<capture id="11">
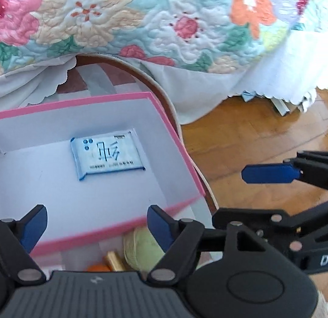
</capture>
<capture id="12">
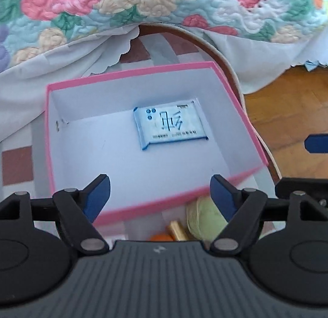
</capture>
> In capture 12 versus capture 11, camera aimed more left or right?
Left
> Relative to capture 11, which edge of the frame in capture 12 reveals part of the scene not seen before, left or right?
Left
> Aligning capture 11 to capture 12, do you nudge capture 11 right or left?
Right
